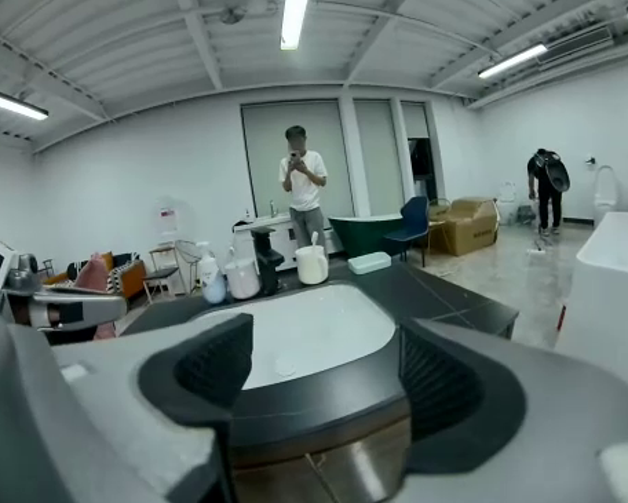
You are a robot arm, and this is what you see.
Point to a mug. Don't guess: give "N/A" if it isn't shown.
313,265
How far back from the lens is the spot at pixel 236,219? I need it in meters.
2.80 m
